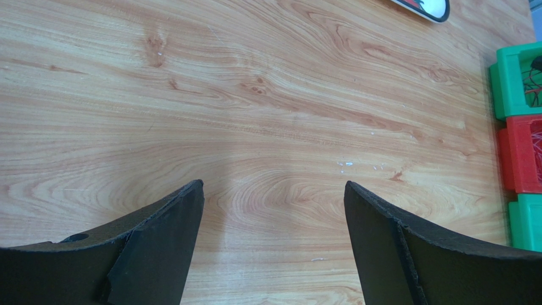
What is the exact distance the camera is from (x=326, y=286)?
251 mm

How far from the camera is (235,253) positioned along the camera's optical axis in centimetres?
21.7

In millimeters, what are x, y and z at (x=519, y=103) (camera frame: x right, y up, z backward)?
(384, 81, -427)

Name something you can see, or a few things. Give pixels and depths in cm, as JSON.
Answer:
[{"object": "bins", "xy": [518, 159], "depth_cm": 41.1}]

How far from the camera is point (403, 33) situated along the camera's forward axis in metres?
0.380

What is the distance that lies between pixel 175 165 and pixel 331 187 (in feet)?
0.490

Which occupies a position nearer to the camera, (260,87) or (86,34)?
(86,34)

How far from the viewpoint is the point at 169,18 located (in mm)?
226

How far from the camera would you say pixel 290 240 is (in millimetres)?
242

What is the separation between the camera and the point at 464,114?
420mm

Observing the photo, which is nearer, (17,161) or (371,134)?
(17,161)

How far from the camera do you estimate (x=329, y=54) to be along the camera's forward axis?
0.306 m

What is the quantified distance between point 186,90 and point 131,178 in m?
0.080

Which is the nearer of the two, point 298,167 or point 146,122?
point 146,122

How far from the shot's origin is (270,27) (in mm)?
274

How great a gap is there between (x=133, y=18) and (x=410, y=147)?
0.326 metres

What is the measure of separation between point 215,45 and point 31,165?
15.9 cm

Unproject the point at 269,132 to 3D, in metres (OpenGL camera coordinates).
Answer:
(-0.005, 0.020, -0.252)
